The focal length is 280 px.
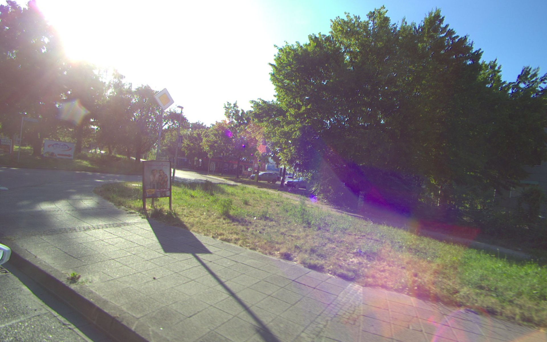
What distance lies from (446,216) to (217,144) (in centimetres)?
3227

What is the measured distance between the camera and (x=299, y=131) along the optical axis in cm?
1290

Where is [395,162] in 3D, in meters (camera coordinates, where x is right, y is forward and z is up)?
(6.04, 14.05, 0.79)

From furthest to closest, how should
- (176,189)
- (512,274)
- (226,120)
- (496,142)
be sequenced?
(226,120) → (496,142) → (176,189) → (512,274)

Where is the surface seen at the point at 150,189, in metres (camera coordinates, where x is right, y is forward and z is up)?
(-3.07, 6.93, -0.26)

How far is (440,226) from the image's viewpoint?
11551 mm

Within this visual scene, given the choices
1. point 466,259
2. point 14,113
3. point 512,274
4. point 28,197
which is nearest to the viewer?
point 512,274

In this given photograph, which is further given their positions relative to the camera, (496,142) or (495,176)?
(495,176)

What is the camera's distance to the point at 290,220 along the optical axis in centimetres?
814

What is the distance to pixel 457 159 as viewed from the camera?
740 inches

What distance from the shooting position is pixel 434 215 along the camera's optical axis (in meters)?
11.6

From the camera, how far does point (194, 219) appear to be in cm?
679

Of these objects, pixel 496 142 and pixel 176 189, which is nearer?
pixel 176 189

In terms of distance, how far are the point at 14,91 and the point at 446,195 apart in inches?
1124

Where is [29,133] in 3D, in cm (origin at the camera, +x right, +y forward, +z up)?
(-2190, 2512, 385)

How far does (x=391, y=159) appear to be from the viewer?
562 inches

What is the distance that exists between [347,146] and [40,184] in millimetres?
12868

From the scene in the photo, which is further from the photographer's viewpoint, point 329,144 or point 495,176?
point 495,176

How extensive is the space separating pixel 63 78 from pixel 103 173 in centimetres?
869

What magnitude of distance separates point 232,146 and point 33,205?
3063 cm

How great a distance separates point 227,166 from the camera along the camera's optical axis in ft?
195

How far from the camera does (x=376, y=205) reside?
1411 centimetres

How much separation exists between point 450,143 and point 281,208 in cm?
1389
